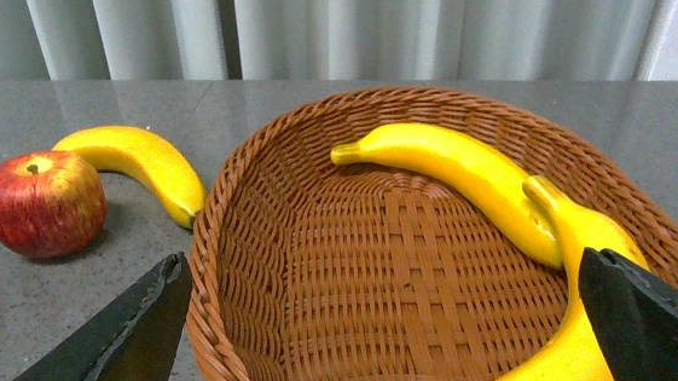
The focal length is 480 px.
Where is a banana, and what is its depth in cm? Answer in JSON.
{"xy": [133, 151], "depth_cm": 39.5}
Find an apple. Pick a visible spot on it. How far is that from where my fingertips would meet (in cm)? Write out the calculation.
Where the fingertips would meet: at (369, 262), depth ≈ 10.0 cm
Apple: at (42, 200), depth ≈ 30.6 cm
Ahead = object depth − fingertip depth = 30.6 − 10.0 = 20.6 cm
Right of the fingertips ≈ -19.3 cm
Down from the fingertips ≈ 0.7 cm
Distance = √(ahead² + right² + down²) = √(20.6² + (-19.3)² + 0.7²) = 28.2 cm
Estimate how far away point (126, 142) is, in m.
0.405
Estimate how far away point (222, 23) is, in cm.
61.8
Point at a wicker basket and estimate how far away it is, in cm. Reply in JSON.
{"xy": [359, 296], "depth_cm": 28.4}
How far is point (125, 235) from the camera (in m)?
0.356
